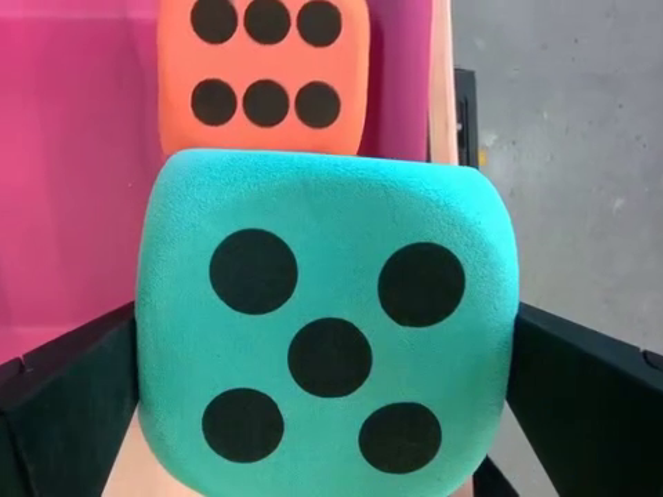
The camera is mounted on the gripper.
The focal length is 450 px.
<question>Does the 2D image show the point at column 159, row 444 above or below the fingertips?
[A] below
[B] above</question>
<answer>[A] below</answer>
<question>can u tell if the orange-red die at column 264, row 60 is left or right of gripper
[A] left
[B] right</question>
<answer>[A] left</answer>
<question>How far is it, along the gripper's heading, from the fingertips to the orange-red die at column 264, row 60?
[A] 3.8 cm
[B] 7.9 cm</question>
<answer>[B] 7.9 cm</answer>
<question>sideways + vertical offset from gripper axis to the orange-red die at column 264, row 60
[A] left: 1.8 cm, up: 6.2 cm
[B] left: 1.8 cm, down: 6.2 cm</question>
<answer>[A] left: 1.8 cm, up: 6.2 cm</answer>
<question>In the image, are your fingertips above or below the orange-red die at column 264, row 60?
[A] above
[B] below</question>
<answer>[B] below</answer>
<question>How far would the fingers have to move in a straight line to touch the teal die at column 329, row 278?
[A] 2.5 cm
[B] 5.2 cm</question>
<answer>[A] 2.5 cm</answer>
